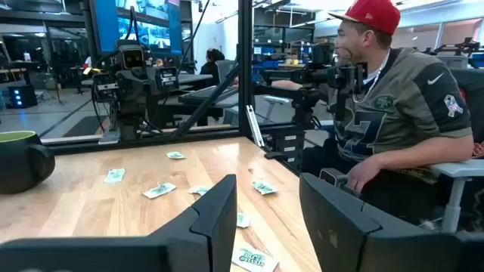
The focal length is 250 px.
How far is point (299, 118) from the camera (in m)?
0.909
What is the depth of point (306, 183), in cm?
9.6
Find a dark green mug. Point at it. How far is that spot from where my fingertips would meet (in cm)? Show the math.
Where the fingertips would meet: at (266, 181), depth ≈ 11.0 cm
Dark green mug: at (27, 161), depth ≈ 45.4 cm
Forward = object depth - fingertip depth = 45.4 - 11.0 = 34.4 cm
Right of the fingertips ≈ -41.6 cm
Down from the fingertips ≈ 2.4 cm
Total distance = √(forward² + right² + down²) = √(34.4² + (-41.6)² + 2.4²) = 54.0 cm
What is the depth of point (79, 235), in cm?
35.8
